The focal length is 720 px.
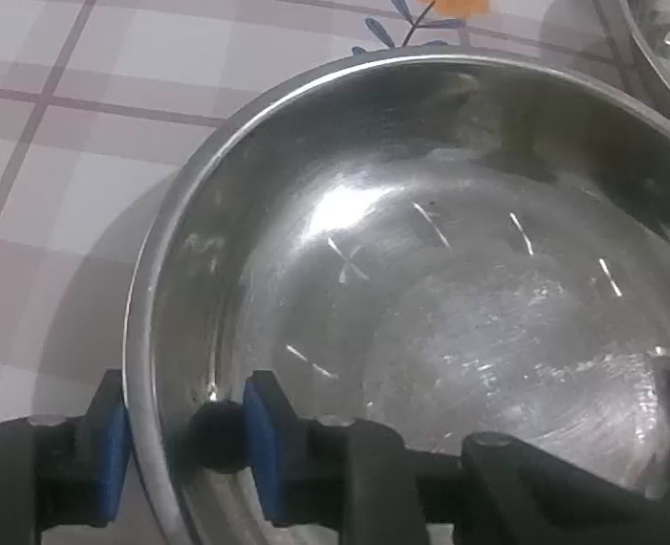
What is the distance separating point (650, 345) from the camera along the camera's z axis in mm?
195

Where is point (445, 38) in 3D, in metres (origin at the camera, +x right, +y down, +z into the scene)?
(0.046, -0.091, 0.270)

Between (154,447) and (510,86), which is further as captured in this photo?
(510,86)

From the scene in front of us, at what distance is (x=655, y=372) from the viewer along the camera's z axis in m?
0.19

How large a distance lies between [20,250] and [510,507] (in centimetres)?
15.4

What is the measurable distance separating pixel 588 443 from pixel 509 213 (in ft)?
0.24

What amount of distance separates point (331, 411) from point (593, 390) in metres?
0.07

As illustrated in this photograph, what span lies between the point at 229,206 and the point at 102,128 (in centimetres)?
6.8

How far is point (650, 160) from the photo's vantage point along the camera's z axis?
8.13 inches

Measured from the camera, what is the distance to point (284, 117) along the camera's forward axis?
7.19 inches

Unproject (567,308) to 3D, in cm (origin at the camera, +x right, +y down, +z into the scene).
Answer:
(6.8, 1.1, 19.9)

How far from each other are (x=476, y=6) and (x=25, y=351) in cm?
22.7

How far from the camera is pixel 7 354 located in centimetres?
16.7

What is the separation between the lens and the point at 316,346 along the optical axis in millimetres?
179

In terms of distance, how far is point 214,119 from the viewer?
0.23 metres

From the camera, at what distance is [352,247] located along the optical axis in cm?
19.5

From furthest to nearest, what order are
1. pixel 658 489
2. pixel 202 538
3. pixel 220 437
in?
pixel 658 489 > pixel 220 437 > pixel 202 538

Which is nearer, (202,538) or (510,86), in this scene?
(202,538)

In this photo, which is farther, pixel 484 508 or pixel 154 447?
pixel 154 447

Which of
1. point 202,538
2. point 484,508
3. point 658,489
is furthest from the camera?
point 658,489

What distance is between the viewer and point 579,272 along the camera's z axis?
0.20m

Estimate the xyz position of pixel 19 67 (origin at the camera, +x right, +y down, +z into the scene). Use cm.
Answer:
(-10.8, -7.2, 22.4)

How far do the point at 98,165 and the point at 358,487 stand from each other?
15.2 cm
